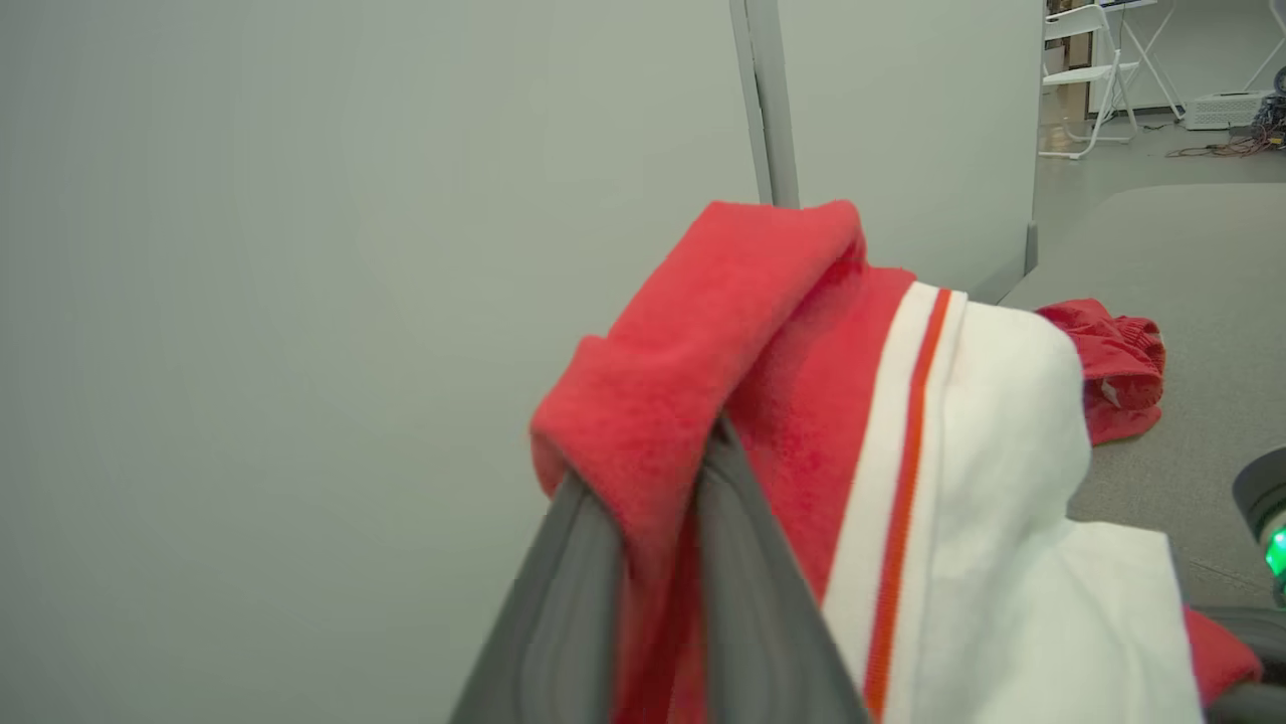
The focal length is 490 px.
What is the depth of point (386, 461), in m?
0.465
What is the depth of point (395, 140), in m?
0.411
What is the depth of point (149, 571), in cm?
36.9
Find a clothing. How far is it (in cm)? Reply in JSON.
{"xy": [1118, 340], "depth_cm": 43.3}
